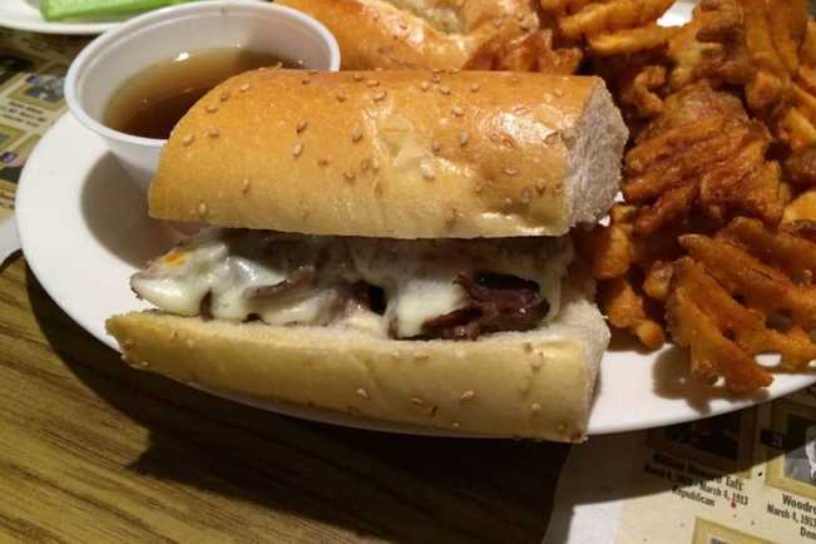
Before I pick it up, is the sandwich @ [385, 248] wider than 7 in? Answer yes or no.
No

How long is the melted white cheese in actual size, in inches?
4.4 in

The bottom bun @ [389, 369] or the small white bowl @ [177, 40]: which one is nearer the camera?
The bottom bun

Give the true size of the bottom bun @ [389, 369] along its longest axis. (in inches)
4.6 in

